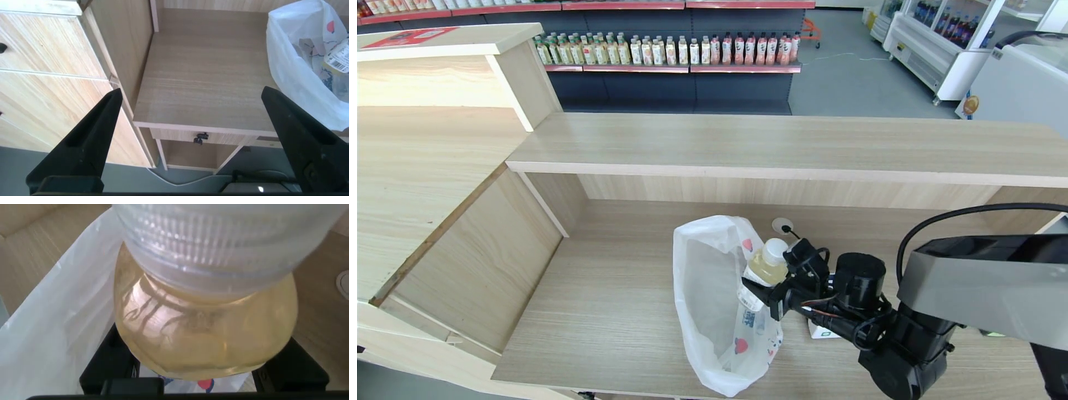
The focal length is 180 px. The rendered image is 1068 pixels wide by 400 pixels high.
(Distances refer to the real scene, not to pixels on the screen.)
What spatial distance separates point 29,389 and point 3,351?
0.135ft

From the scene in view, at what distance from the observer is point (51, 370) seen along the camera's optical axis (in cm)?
17.4

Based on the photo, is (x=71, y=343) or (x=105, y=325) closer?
(x=71, y=343)

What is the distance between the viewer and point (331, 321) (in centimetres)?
22.1

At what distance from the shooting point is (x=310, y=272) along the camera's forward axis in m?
0.262

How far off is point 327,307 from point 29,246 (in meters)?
0.564

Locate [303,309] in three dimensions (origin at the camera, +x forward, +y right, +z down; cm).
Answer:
(23.4, 17.1, 1.2)

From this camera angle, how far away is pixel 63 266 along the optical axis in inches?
7.14

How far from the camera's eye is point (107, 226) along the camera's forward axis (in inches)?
7.96

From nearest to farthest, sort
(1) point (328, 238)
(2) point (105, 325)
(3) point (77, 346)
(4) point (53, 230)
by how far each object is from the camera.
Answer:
(3) point (77, 346) < (2) point (105, 325) < (1) point (328, 238) < (4) point (53, 230)

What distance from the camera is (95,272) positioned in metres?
0.205

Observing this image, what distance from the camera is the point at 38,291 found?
171 millimetres

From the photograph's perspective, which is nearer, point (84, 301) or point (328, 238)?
point (84, 301)

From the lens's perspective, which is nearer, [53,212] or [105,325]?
[105,325]

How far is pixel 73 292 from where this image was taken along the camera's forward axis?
7.50 inches

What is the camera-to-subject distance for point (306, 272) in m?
0.264

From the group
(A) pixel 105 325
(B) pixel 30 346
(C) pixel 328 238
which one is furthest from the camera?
(C) pixel 328 238

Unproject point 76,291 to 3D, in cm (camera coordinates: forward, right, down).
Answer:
(19.4, -10.7, -0.9)

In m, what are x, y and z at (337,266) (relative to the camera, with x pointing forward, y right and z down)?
(0.261, 0.239, -0.051)

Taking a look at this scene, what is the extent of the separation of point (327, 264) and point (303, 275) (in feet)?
0.141

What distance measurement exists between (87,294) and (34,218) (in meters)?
0.388

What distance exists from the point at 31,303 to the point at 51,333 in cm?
3.4

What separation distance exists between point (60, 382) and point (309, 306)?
0.311 metres
